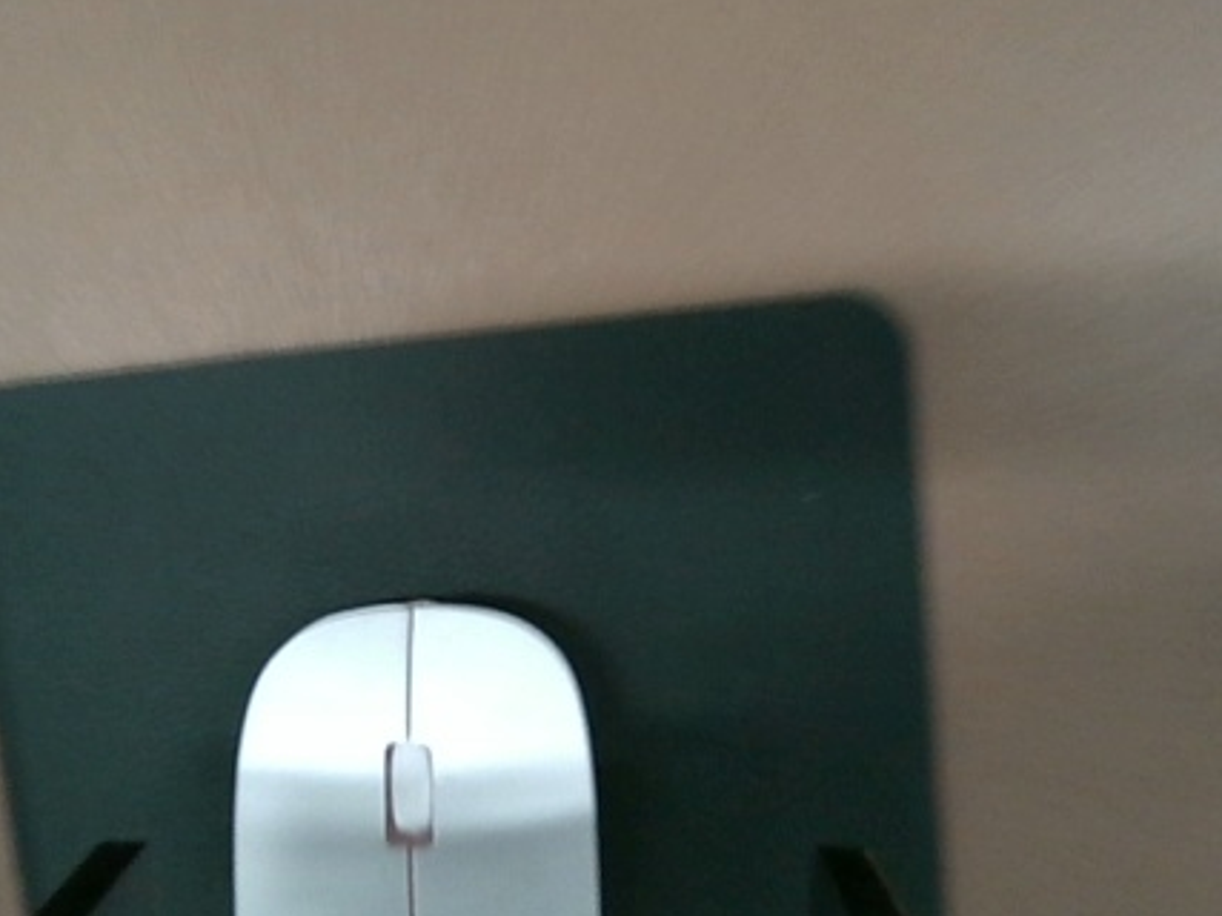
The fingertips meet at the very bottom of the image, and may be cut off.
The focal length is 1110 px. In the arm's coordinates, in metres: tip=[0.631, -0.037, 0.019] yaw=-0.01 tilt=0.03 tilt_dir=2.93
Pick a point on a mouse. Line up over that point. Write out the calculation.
Mouse: pixel (413, 868)
Spot straight below the gripper: (483, 906)
Offset right in the picture ≈ -0.010 m
Offset up in the picture ≈ 0.006 m
Picture right, in the arm's axes = (cos(yaw), sin(yaw)) = (cos(-0.01), sin(-0.01)) = (1.000, -0.010)
Picture up, in the arm's axes = (-sin(yaw), cos(yaw)) = (0.010, 1.000)
Move = offset right · picture right + offset up · picture up = -0.010 · (1.000, -0.010) + 0.006 · (0.010, 1.000) = (-0.010, 0.006) m
Goal = tip + move = (0.631, -0.037) + (-0.010, 0.006) = (0.621, -0.031) m
Length of the move = √((-0.010)² + 0.006²) = 0.012 m
Already lined up (within 0.02 m)? 0.012 < 0.02, so yes
